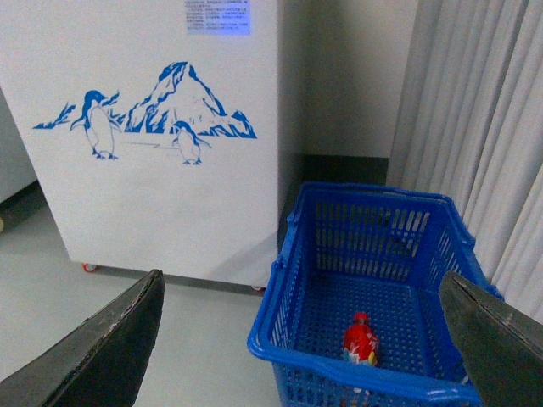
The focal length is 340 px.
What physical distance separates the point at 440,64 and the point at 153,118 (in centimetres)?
60.2

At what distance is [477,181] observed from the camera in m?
0.563

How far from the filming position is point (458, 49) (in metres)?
0.635

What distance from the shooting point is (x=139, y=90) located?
565mm

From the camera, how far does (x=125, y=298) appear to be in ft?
0.275

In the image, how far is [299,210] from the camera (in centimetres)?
68.5

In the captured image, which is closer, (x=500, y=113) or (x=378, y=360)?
(x=500, y=113)

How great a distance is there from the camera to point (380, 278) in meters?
0.827

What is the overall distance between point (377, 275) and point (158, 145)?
581 mm

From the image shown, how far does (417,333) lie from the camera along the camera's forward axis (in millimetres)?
694

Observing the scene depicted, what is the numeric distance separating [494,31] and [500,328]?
59.3 centimetres

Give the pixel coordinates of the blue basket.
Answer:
[374, 200]

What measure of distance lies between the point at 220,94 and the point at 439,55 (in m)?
0.503

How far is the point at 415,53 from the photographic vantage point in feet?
2.728

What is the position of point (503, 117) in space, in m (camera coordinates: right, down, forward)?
(0.336, -0.131, 0.485)

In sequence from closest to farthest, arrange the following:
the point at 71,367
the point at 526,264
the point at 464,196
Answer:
1. the point at 71,367
2. the point at 526,264
3. the point at 464,196

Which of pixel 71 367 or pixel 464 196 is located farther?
pixel 464 196

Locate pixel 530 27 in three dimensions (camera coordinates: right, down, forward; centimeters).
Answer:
(33.2, -23.1, 43.0)
